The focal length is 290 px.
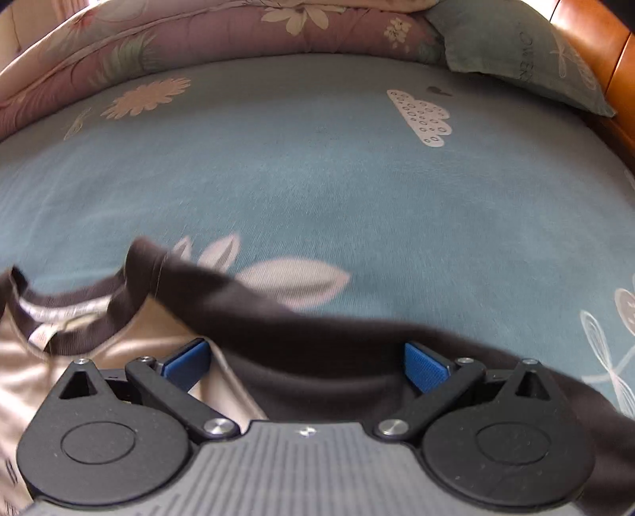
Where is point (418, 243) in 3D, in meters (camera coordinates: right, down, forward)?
(0.074, -0.020, 0.187)

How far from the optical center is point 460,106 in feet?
1.032

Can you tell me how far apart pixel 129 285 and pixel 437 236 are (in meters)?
0.203

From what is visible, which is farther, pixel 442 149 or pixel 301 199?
pixel 442 149

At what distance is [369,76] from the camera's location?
358 millimetres

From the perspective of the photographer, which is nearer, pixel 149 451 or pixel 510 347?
pixel 149 451

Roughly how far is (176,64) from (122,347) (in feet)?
1.765

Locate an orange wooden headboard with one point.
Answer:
(587, 40)

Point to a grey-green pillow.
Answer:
[516, 51]

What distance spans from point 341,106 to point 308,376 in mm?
286

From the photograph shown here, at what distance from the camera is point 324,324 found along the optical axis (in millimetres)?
144

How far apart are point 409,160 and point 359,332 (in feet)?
0.563

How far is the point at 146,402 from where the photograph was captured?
73 mm

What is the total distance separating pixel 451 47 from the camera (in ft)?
1.122

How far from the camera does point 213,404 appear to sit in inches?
5.07

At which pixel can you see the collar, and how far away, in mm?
(79,313), 154 mm

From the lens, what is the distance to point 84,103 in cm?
40.0

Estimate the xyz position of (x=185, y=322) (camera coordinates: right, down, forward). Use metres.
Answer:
(-0.066, 0.026, 0.150)

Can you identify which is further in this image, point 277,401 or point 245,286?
point 245,286

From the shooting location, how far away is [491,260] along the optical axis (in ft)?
0.591
